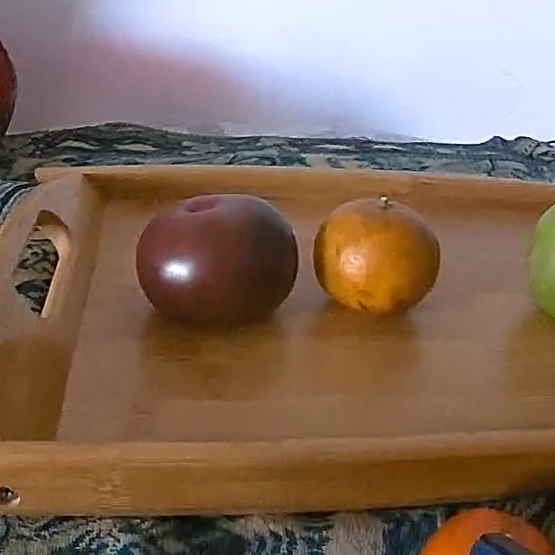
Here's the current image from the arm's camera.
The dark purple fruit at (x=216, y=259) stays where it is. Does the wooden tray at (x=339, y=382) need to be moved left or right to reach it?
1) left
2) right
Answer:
1)
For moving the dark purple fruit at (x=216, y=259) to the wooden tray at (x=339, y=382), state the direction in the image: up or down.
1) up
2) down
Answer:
2)
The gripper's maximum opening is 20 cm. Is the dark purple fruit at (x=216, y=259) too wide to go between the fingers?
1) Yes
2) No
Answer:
2)
